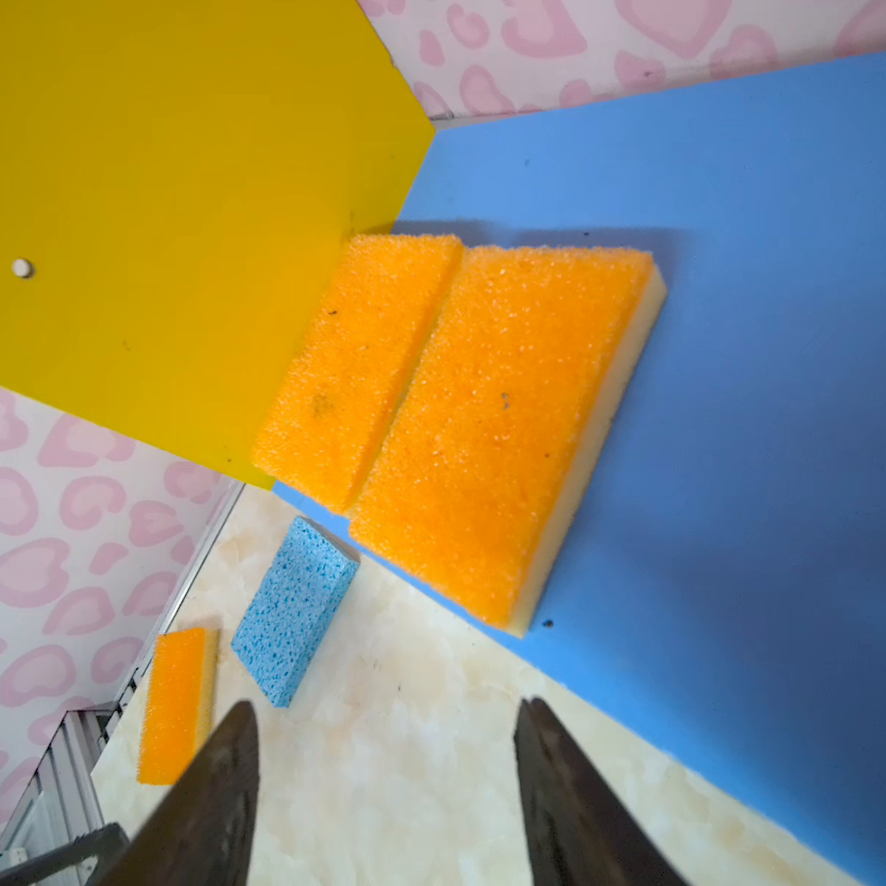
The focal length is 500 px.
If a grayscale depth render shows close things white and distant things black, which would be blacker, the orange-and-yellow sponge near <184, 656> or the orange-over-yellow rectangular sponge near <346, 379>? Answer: the orange-and-yellow sponge
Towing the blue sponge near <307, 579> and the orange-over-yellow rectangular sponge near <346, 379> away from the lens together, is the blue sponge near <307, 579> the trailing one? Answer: no
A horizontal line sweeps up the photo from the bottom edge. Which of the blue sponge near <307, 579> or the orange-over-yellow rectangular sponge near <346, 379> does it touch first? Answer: the blue sponge
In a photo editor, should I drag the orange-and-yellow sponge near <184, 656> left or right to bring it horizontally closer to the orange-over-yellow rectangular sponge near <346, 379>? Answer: right
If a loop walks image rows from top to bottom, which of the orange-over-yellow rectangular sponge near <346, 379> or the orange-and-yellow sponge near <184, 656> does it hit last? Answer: the orange-and-yellow sponge
